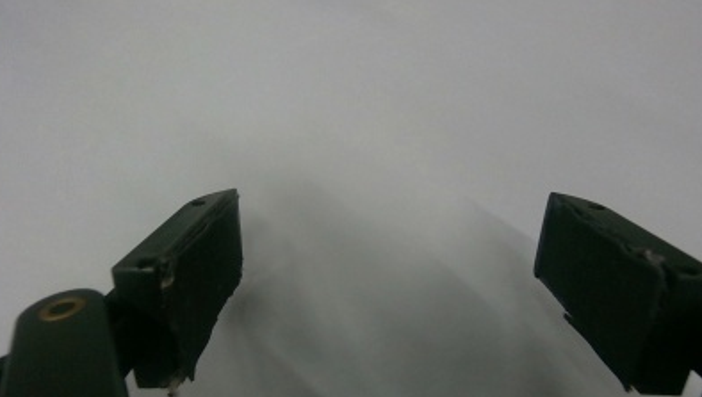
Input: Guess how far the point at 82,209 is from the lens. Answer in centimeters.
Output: The distance from the camera to the point at 82,209 is 12.9 centimeters.
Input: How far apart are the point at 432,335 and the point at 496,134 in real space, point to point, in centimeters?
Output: The distance separating the point at 432,335 and the point at 496,134 is roughly 9.0 centimeters.
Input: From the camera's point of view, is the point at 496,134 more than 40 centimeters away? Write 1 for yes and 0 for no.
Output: 0
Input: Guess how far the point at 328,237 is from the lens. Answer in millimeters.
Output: The point at 328,237 is at a depth of 135 millimeters.
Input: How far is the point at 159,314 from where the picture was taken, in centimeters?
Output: From the viewpoint of this photo, the point at 159,314 is 6.5 centimeters away.
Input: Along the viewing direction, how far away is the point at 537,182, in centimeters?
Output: In this image, the depth of the point at 537,182 is roughly 15.6 centimeters.
